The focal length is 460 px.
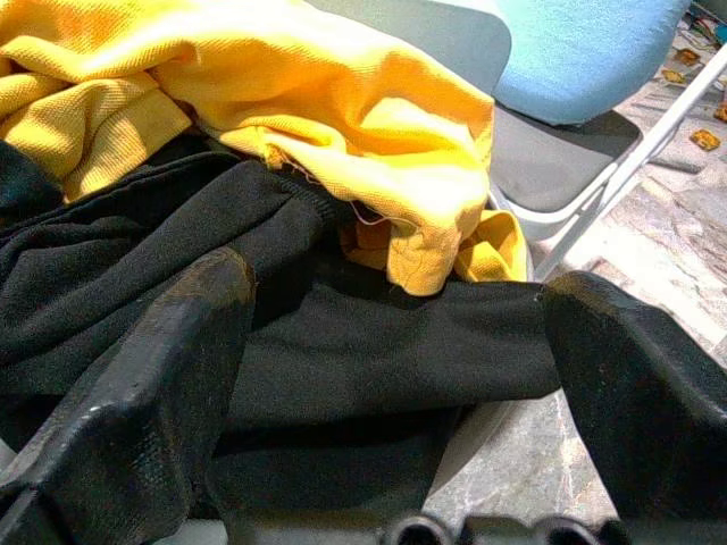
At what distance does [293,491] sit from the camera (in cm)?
18.2

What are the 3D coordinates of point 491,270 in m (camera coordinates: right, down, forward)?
(0.076, -0.001, 0.271)

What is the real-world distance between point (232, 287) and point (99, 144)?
12.8 cm

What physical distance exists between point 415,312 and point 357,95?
105mm

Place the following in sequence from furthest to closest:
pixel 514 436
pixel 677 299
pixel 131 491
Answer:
pixel 677 299 → pixel 514 436 → pixel 131 491

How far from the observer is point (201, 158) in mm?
175

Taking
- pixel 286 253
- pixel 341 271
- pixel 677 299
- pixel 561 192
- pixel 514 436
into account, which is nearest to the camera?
pixel 286 253

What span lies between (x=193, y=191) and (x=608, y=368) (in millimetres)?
154

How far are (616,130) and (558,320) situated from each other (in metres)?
0.766

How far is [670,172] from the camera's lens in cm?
134.8

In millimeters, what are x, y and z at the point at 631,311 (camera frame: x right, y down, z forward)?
(46, 7, 78)

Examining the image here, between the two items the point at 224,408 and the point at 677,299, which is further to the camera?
the point at 677,299

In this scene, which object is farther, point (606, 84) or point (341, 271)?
point (606, 84)

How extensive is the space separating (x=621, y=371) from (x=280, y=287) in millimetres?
125

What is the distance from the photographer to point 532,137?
26.44 inches

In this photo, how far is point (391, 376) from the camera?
0.168 meters

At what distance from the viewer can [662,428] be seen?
0.216 ft

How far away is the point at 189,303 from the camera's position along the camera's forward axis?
7.6 centimetres

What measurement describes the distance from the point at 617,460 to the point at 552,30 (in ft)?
2.315

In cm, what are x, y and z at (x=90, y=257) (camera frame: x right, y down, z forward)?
(-9.0, -0.5, 15.0)

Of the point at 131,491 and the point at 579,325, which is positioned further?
the point at 579,325

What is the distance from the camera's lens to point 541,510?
2.570 ft

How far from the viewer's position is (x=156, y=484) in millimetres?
64
